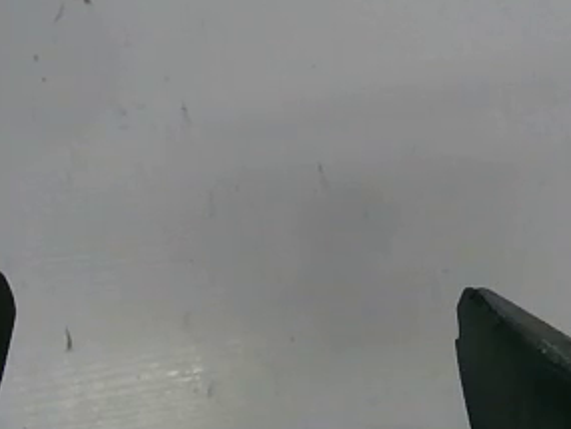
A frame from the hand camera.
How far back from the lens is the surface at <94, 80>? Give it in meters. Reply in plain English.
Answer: The distance from the camera to the surface at <94, 80> is 0.463 meters.
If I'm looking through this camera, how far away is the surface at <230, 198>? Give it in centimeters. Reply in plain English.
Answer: The surface at <230, 198> has a depth from the camera of 44.4 centimeters.
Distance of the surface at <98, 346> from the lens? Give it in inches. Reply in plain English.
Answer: The surface at <98, 346> lies at roughly 16.3 inches from the camera.
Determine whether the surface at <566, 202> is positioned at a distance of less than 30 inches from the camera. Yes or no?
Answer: yes
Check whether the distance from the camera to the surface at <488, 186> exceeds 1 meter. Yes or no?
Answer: no
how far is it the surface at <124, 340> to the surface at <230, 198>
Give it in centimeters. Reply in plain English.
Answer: Measured in 3D, the distance from the surface at <124, 340> to the surface at <230, 198> is 9.8 centimeters.
